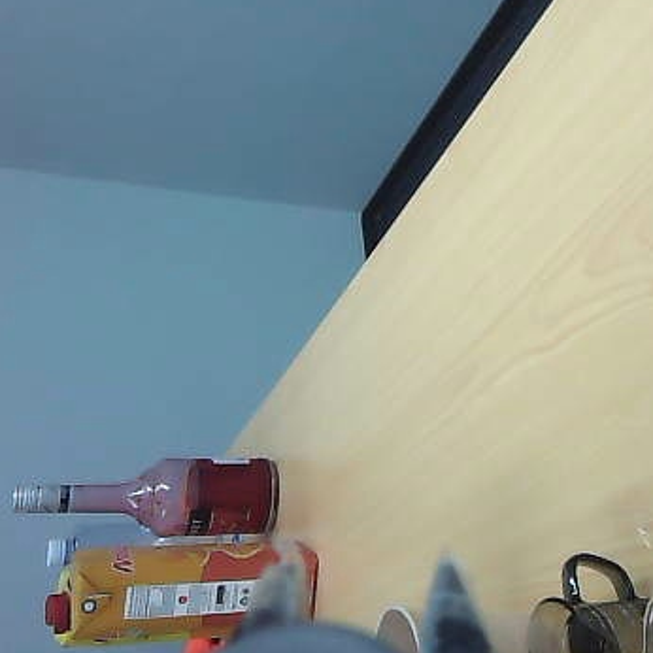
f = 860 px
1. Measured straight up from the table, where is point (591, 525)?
0 cm.
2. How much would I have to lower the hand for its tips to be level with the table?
26 cm.
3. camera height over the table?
30 cm.
